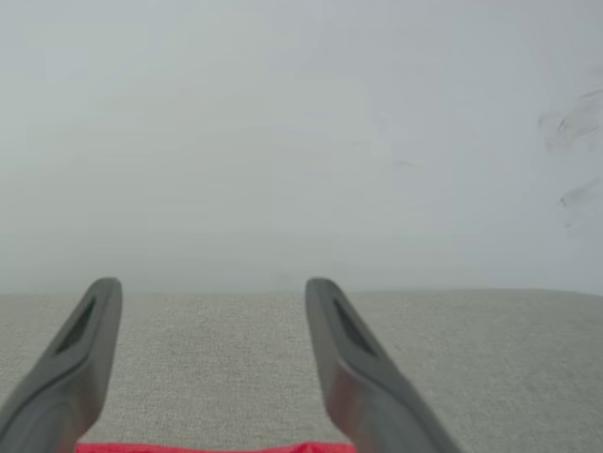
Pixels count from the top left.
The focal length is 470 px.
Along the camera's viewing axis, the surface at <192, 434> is 29 cm out.
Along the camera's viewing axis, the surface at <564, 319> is 45 cm out.
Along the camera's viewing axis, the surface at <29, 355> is 36 cm out.
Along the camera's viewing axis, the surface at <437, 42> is 56 cm out.
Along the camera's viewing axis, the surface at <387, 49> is 56 cm out.
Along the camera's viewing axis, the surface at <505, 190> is 63 cm out.
